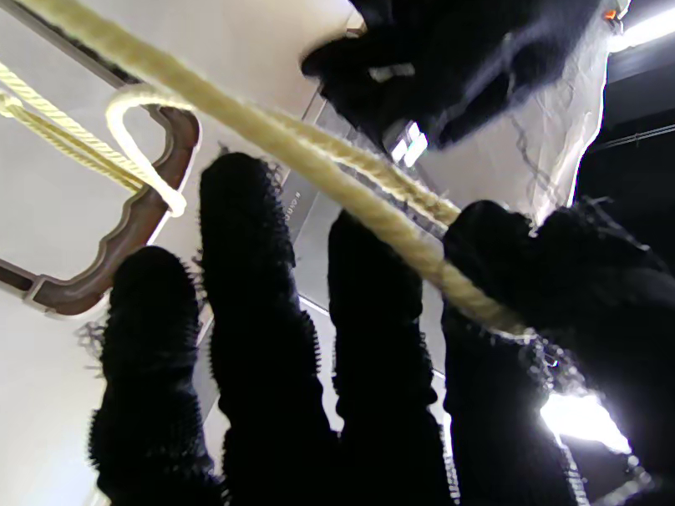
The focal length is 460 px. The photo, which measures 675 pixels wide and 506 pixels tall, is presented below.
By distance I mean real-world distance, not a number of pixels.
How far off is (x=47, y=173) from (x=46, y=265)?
80 millimetres

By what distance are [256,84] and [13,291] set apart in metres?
0.376

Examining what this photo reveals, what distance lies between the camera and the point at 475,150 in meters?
0.683

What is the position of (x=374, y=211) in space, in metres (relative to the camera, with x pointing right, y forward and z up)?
(0.007, 0.089, 0.008)

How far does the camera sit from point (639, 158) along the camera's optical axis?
1668 mm

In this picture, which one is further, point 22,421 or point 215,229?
point 22,421

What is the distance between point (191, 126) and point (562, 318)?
9.10 inches

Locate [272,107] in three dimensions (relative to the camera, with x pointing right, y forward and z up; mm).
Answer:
(-73, 524, 165)

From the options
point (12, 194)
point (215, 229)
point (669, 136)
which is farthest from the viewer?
point (669, 136)

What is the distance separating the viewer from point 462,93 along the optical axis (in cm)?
18.7

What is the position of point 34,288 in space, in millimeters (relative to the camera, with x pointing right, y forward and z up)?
(-136, 208, -16)

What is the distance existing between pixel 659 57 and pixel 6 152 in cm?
189.2

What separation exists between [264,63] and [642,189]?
66.11 inches

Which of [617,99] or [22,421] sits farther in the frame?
[617,99]

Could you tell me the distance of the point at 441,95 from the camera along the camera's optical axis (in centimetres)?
18.7

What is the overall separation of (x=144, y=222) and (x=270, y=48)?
36.6 centimetres

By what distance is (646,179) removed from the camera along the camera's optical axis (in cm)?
166.2

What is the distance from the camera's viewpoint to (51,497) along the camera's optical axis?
0.413 meters

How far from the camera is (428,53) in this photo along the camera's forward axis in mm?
190

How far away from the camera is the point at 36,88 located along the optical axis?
405mm

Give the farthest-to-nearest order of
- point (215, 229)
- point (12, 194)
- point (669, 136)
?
point (669, 136)
point (12, 194)
point (215, 229)

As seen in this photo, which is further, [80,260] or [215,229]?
[80,260]

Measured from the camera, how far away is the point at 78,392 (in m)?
0.428
